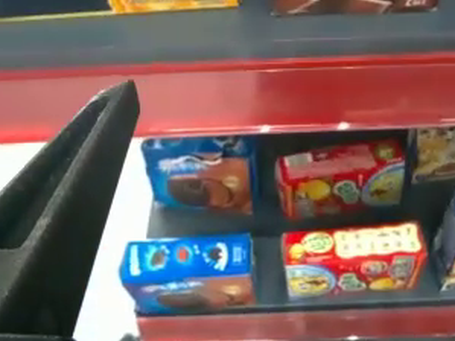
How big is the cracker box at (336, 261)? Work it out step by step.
True span ≈ 14.6 cm
Opposite edges: (284, 266), (425, 254)
Apparent span = √((425 - 284)² + (266 - 254)²) = 142 px
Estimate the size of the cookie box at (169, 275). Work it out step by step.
True span ≈ 12.9 cm
Opposite edges: (122, 279), (251, 270)
Apparent span = √((251 - 122)² + (279 - 270)²) = 129 px
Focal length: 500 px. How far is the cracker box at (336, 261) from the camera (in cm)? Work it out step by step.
Depth = focal length · true span / apparent span = 500 · 14.6 / 142 = 51.4 cm
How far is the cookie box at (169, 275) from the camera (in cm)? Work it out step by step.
Depth = focal length · true span / apparent span = 500 · 12.9 / 129 = 50.0 cm
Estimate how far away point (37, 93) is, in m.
0.257
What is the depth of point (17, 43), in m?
0.259
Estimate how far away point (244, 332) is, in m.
0.569
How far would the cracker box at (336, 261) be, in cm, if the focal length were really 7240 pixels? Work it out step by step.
Depth = focal length · true span / apparent span = 7240 · 14.6 / 142 = 744.4 cm
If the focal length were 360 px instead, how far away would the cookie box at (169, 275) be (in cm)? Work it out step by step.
Depth = focal length · true span / apparent span = 360 · 12.9 / 129 = 36.0 cm
